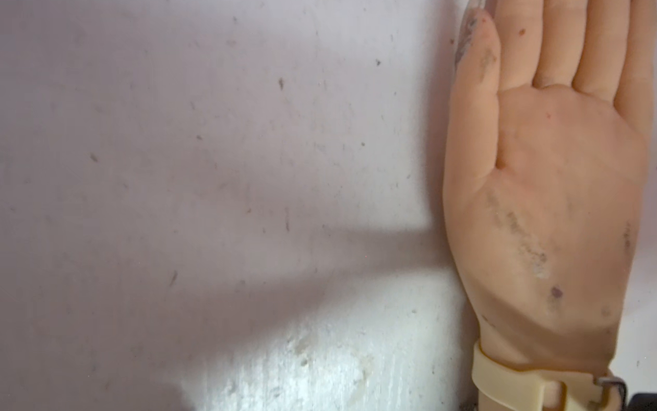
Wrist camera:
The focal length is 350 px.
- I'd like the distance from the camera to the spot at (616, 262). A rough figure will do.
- 0.13 meters
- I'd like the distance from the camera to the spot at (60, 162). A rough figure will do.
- 0.08 meters
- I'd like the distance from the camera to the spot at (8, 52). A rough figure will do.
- 0.08 meters
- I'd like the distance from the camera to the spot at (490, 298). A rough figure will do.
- 0.12 meters
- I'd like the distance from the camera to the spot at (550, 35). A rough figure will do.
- 0.13 meters
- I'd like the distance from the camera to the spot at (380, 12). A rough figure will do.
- 0.11 meters
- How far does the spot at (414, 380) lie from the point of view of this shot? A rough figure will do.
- 0.14 meters
